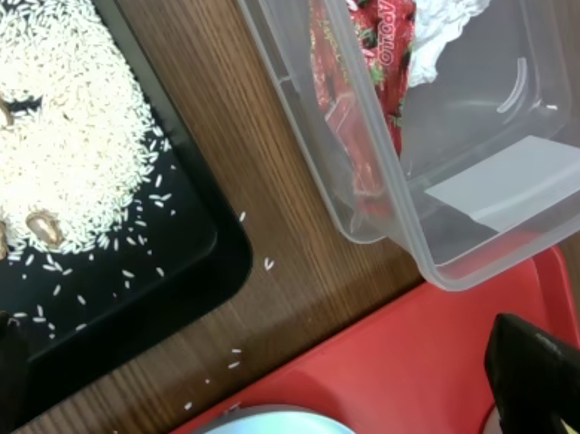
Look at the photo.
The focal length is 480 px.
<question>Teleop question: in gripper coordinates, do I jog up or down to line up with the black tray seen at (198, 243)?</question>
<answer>down</answer>
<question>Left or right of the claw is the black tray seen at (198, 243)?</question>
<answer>left</answer>
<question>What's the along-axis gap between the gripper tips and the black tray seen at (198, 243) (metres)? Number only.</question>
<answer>0.163</answer>
